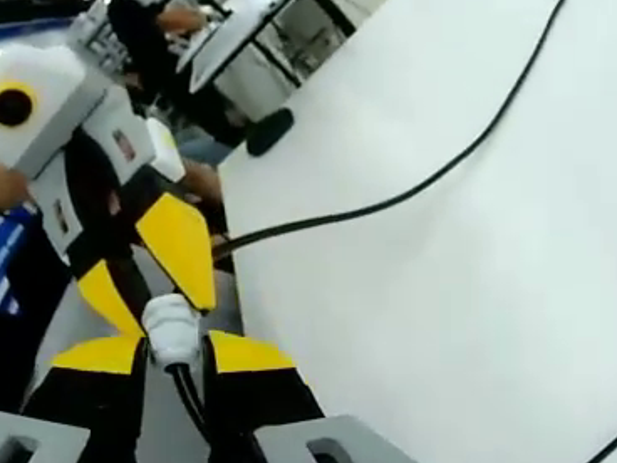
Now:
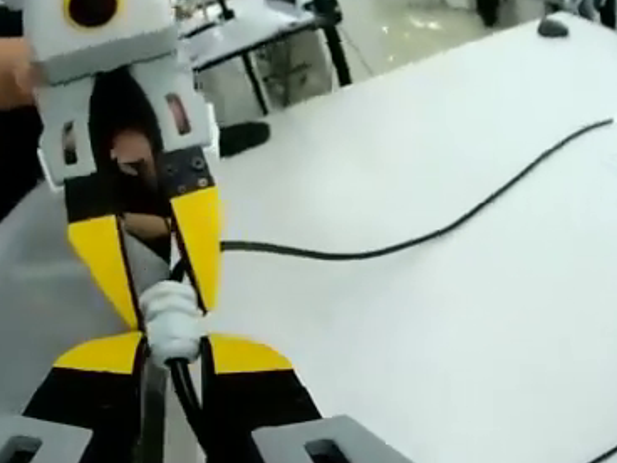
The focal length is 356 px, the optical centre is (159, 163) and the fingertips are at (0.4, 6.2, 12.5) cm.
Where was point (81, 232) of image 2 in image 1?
[87, 284]
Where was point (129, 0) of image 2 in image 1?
[36, 86]
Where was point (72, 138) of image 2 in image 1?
[63, 211]
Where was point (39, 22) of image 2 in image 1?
out of view
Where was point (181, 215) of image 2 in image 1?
[147, 236]
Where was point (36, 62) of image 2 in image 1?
[10, 169]
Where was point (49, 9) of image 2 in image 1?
out of view
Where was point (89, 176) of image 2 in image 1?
[79, 237]
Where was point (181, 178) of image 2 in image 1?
[137, 203]
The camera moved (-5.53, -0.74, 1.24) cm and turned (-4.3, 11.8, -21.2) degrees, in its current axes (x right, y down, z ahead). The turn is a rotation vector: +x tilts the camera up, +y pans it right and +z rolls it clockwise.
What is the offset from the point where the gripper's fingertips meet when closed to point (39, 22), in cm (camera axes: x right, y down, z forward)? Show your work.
In image 1: out of view, so can't triangulate
Depth ≈ 14.6 cm
Right of the camera ≈ -5.5 cm
Down from the camera ≈ -6.4 cm
Offset = (right, down, depth) − fingertips = (-5.5, -6.4, 14.6) − (0.4, 6.2, 12.5) = (-5.9, -12.6, 2.1) cm
Between the fingers? no
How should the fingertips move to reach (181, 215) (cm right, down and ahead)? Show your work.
In image 1: (147, 236)
Lens distortion: small
Corrected for the turn = (147, 236) rotated by (4.3, -11.8, 21.2) degrees = (53, 188)
Disparity in x = 53 − 181 = -128 px
Pixels from centre = 53 − 159 = -106 px
Depth = (focal length × move right − pixels from centre × move ahead) ÷ disparity = (356 × (-5.53) − (-106) × 1.24) ÷ (-128) = (-1968.68 − (-131.44)) ÷ (-128) = -1837.24 ÷ (-128) = 14.4 cm
Right of the camera = (x − centre x) × depth ÷ focal length = (181 − 159) × 14.4 ÷ 356 = 0.9 cm
Down from the camera = (y − centre y) × depth ÷ focal length = (215 − 163) × 14.4 ÷ 356 = 2.1 cm
Offset = (right, down, depth) − fingertips = (0.9, 2.1, 14.4) − (0.4, 6.2, 12.5) = (0.5, -4.1, 1.9) cm
Between the fingers? no
